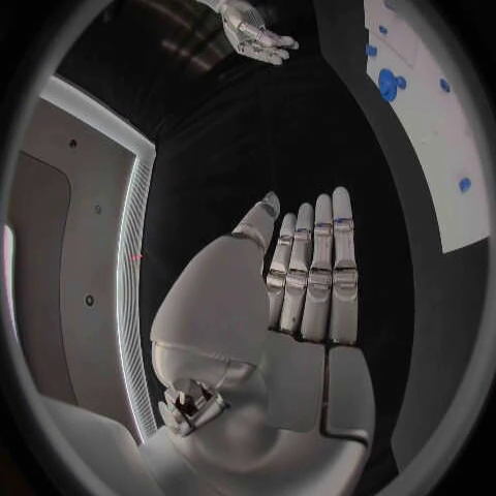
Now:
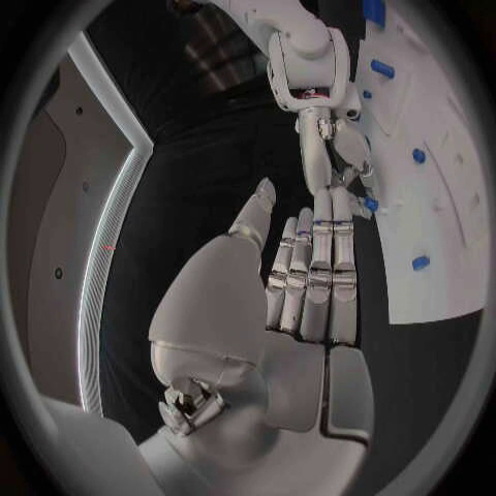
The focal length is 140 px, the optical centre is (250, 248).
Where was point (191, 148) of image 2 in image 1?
[194, 134]
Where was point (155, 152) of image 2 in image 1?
[158, 152]
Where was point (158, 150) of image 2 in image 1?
[161, 148]
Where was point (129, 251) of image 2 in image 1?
[154, 253]
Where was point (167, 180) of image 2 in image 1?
[177, 172]
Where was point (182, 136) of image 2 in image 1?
[181, 128]
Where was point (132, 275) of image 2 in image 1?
[162, 274]
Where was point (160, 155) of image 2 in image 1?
[164, 153]
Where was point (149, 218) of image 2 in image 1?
[167, 215]
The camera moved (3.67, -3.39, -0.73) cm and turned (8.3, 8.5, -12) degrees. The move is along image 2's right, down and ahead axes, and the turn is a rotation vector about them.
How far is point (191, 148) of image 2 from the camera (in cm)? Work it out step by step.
Same point in image 1: (194, 134)
Lens distortion: too large to triangulate
Estimated depth ≈ 103.1 cm
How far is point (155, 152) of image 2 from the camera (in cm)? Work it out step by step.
Same point in image 1: (158, 152)
Lens distortion: too large to triangulate
Estimated depth ≈ 117.7 cm
